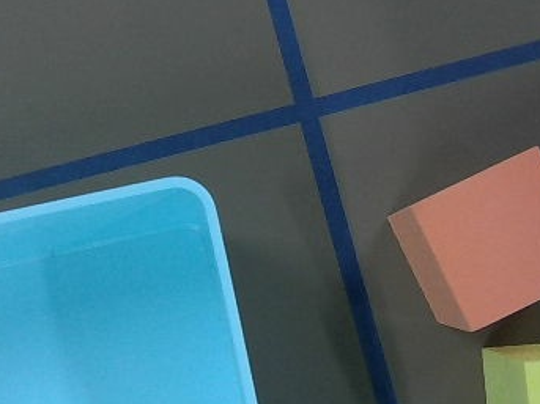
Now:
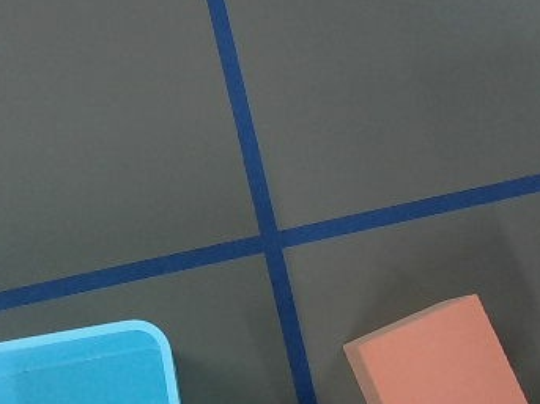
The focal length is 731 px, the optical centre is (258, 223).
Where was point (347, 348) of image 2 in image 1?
[393, 218]
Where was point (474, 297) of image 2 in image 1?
[536, 150]
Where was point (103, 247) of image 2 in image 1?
[127, 123]
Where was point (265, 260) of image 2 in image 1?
[301, 130]
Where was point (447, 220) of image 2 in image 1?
[496, 80]
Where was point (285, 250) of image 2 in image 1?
[322, 119]
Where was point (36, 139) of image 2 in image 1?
[48, 9]
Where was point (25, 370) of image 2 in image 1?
[54, 255]
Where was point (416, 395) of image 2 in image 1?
[475, 256]
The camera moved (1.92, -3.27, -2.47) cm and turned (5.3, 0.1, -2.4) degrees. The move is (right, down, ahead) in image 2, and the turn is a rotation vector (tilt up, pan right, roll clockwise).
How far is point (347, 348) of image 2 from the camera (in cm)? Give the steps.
Same point in image 1: (393, 218)
Lens distortion: small
With the camera's turn undone = (393, 218) rotated by (-5.3, -0.1, 2.4) degrees = (391, 291)
Shift in y = 291 - 348 = -57 px
Pixels from centre = 291 - 223 = 68 px
Depth = (focal length · move down - pixels from centre · move ahead) / shift = (731 · (-3.27) - 68 · (-2.47)) / (-57) = (-2390.37 - (-167.96)) / (-57) = -2222.41 / (-57) = 39.0 cm
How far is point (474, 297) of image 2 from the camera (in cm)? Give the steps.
Same point in image 1: (536, 150)
Lens distortion: small
With the camera's turn undone = (536, 150) rotated by (-5.3, -0.1, 2.4) degrees = (535, 229)
Shift in y = 229 - 297 = -68 px
Pixels from centre = 229 - 223 = 6 px
Depth = (focal length · move down - pixels from centre · move ahead) / shift = (731 · (-3.27) - 6 · (-2.47)) / (-68) = (-2390.37 - (-14.82)) / (-68) = -2375.55 / (-68) = 34.9 cm
